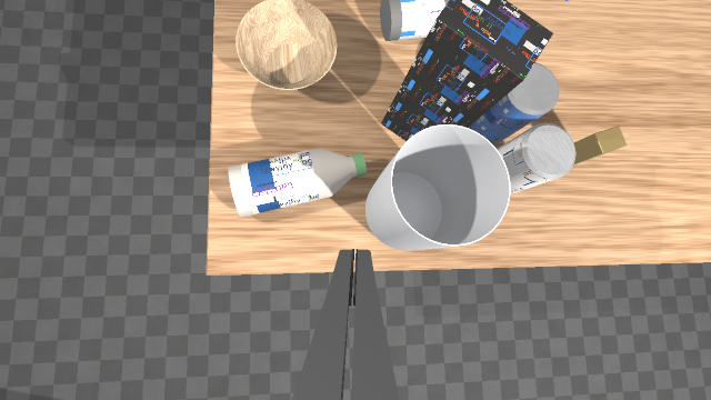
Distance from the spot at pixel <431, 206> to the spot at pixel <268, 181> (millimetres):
224
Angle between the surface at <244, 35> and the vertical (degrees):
30
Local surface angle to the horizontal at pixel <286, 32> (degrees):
59
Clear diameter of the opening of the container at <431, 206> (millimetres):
111
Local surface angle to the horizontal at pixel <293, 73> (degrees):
0
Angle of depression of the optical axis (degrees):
79
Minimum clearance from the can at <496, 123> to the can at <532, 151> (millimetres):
10
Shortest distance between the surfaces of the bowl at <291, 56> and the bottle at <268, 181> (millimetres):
75
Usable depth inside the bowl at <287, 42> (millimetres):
55
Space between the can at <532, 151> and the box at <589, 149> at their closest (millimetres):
57
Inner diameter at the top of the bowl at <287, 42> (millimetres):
121
